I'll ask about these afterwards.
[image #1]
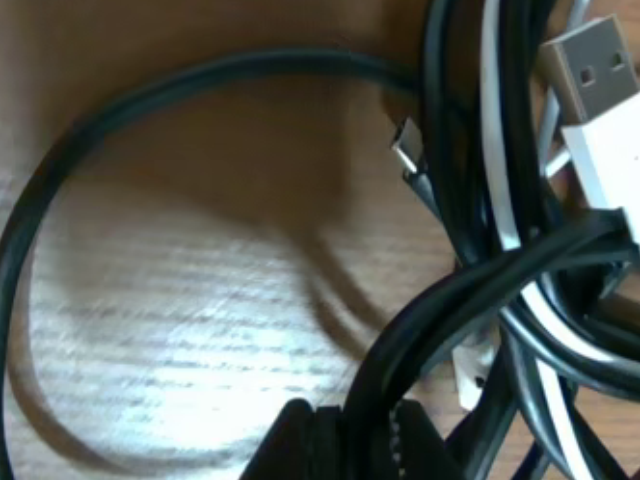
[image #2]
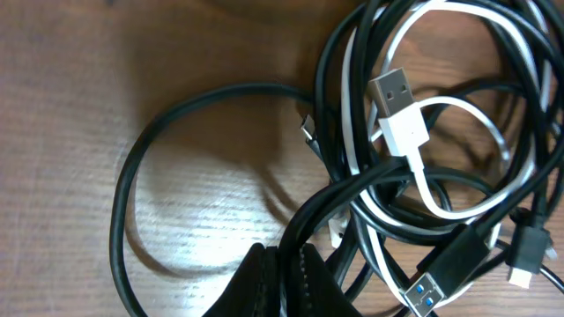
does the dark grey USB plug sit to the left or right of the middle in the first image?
right
